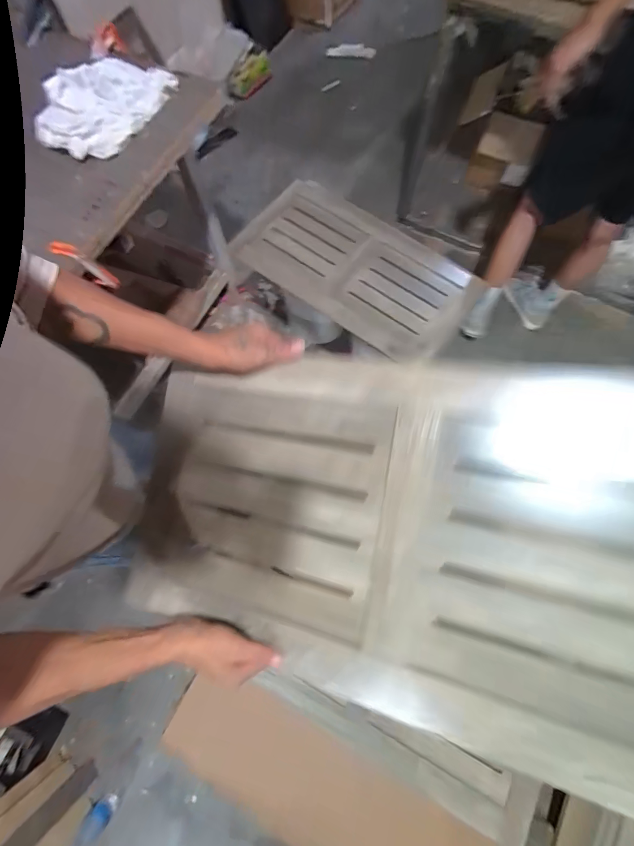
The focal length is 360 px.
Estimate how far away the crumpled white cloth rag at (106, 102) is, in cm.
83.4
